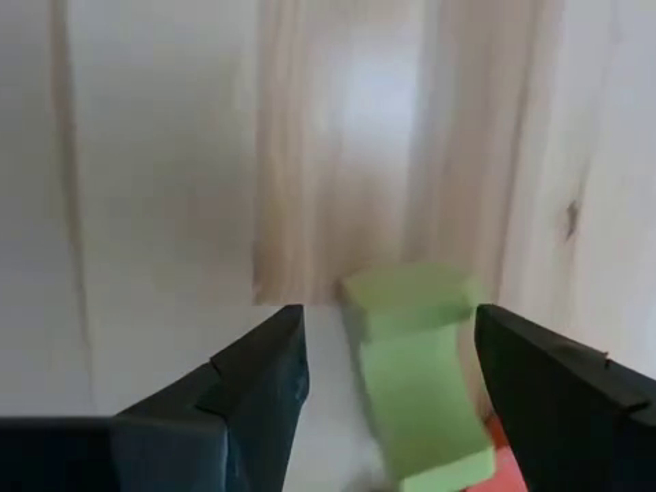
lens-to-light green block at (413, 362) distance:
4.5 in
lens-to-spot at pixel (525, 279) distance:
5.6 in
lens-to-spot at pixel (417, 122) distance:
4.9 in
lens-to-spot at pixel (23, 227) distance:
4.6 in
